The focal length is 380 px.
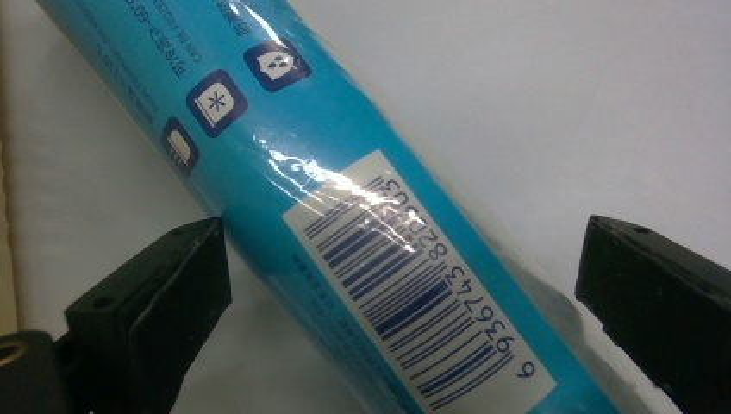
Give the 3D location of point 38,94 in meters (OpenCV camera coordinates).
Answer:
(-0.116, -0.040, 0.132)

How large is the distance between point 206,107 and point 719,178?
0.664 feet

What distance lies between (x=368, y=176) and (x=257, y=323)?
0.077 m

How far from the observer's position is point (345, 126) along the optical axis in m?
0.082

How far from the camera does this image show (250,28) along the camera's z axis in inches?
3.02

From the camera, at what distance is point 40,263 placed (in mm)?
121

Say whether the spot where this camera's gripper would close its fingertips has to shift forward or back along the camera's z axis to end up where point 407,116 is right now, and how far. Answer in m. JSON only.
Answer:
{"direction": "forward", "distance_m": 0.034}

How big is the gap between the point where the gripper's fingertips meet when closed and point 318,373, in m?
0.055

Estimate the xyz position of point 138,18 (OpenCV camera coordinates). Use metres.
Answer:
(-0.048, -0.040, 0.078)

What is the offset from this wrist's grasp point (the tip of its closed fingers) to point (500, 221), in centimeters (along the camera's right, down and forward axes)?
(4.2, -0.2, 3.0)

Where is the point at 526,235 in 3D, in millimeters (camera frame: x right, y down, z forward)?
(62, 11, 143)

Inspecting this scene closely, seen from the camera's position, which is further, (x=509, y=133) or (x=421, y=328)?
(x=509, y=133)

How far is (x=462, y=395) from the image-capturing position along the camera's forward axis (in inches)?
3.08

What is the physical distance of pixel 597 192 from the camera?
0.495ft

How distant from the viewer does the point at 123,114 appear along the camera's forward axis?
5.29 inches

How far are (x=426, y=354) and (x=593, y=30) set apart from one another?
0.552 ft

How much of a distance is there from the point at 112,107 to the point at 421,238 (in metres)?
0.125

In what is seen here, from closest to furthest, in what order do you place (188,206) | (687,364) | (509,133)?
(687,364), (188,206), (509,133)

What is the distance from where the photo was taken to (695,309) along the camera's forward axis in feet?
0.204

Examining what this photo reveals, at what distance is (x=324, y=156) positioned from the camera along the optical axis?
0.072 metres

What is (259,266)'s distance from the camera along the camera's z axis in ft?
0.263

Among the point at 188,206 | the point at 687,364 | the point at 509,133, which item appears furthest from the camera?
the point at 509,133

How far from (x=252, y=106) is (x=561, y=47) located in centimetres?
14.9

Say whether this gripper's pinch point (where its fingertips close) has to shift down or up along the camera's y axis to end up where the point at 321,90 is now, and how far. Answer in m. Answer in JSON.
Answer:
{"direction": "up", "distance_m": 0.031}

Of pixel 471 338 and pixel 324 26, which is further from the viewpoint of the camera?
pixel 324 26

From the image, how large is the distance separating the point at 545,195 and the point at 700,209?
69 millimetres

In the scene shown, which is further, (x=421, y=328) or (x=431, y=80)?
(x=431, y=80)
